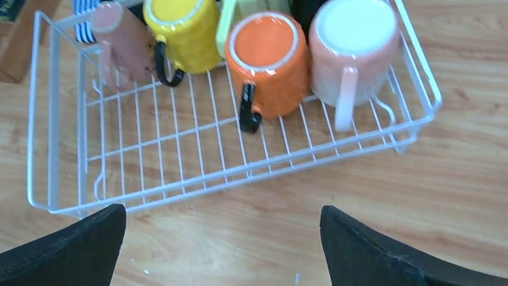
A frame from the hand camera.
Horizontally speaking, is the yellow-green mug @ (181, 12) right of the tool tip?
no
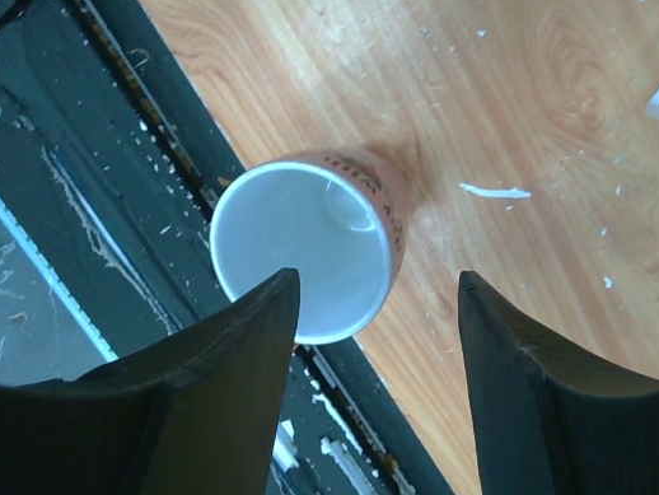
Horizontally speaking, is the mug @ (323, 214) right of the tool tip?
no
